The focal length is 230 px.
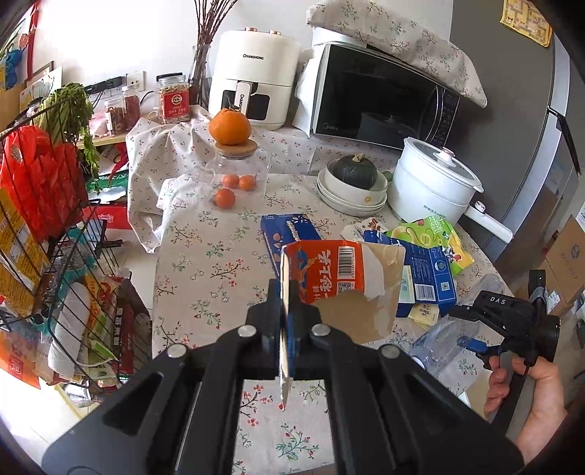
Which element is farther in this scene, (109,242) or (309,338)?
(109,242)

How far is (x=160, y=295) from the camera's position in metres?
0.280

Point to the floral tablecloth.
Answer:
(205,263)

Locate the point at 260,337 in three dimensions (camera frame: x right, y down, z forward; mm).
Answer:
(-9, 41, 79)

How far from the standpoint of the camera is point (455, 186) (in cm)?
36.6

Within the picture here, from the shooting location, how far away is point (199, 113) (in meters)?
0.552

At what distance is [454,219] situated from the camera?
42.6cm

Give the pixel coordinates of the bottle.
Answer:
(446, 340)

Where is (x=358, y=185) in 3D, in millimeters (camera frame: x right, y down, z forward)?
(157, -94, 449)

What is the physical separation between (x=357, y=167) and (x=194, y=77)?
56.2cm

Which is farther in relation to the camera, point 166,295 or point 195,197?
point 195,197

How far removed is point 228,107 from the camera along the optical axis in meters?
0.519

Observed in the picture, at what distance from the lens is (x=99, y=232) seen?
0.593 m

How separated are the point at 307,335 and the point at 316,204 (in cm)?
43.5

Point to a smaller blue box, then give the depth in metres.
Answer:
(289,230), 0.385 metres

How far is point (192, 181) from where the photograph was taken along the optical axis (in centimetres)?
49.1

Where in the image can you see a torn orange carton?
(340, 278)

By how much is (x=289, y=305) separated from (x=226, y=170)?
1.170ft

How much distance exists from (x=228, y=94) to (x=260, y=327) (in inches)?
22.99

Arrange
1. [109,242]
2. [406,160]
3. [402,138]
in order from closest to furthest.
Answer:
1. [406,160]
2. [402,138]
3. [109,242]

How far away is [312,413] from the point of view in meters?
0.193
